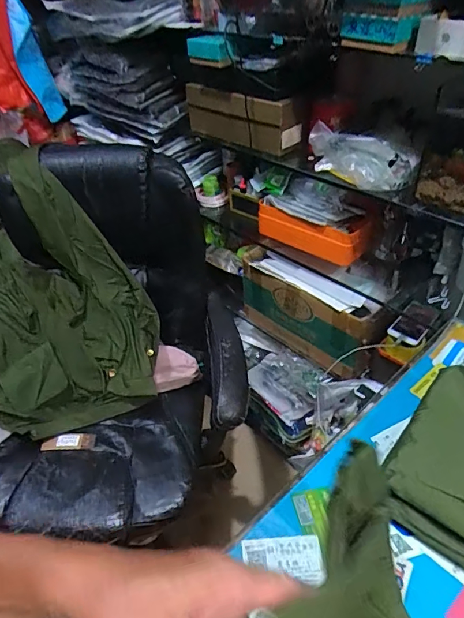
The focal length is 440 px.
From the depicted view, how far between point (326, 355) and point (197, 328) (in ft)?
1.23

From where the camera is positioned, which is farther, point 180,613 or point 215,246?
point 215,246

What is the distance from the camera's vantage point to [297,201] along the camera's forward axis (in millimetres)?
1140

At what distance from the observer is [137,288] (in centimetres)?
112.1

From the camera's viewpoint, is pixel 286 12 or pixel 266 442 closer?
pixel 286 12

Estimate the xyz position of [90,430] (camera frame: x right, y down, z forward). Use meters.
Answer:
(-0.363, 0.312, 1.117)

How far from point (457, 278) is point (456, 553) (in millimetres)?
690

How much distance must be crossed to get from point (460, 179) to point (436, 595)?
0.65m

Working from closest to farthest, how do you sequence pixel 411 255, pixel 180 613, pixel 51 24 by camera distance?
pixel 180 613 < pixel 411 255 < pixel 51 24

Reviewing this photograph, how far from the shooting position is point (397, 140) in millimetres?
894

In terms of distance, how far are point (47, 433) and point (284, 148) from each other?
2.996ft

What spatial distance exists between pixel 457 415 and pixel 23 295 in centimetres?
101.5

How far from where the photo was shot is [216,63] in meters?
0.97

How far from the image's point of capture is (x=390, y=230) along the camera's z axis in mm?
1057

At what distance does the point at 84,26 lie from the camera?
130.6 cm

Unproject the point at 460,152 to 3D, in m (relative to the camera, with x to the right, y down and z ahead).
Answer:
(0.400, -0.275, 0.763)

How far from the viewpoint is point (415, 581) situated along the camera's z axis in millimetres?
479

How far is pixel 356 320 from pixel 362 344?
0.250 feet

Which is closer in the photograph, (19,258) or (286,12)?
(286,12)

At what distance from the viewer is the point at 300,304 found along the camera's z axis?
118.9cm

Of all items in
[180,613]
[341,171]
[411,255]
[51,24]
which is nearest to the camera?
[180,613]

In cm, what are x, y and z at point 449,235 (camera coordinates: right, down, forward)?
(48.9, -16.5, 98.1)

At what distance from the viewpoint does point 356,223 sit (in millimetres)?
1080
